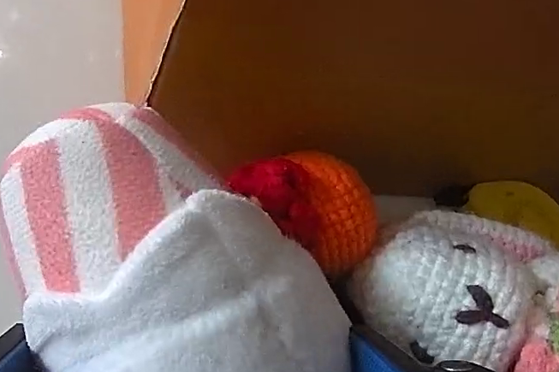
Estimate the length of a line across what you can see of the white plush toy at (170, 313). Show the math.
True size: about 6.5 cm
Opposite edges: (25, 328), (335, 297)
Size in pixels = sqrt((335 - 25)^2 + (328 - 297)^2) = 312 px
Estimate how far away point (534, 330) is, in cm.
15.6
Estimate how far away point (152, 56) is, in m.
0.171
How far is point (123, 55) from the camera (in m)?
0.234
